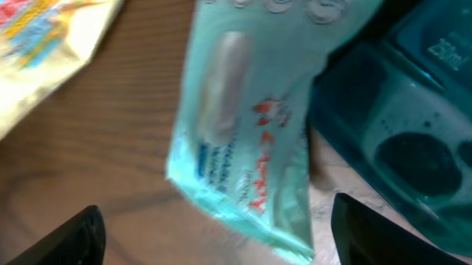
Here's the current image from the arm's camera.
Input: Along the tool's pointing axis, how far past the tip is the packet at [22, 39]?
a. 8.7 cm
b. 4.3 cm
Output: a. 8.7 cm
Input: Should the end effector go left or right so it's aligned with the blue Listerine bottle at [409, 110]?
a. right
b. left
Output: a. right
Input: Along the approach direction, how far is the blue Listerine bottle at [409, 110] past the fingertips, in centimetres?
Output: 0.6 cm
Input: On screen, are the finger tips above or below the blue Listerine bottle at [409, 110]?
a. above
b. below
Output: b. below
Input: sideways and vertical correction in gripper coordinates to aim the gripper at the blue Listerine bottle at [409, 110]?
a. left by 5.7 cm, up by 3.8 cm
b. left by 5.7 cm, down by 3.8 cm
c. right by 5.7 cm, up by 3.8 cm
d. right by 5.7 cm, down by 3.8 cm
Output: c. right by 5.7 cm, up by 3.8 cm
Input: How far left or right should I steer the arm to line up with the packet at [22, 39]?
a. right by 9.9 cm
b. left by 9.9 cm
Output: b. left by 9.9 cm
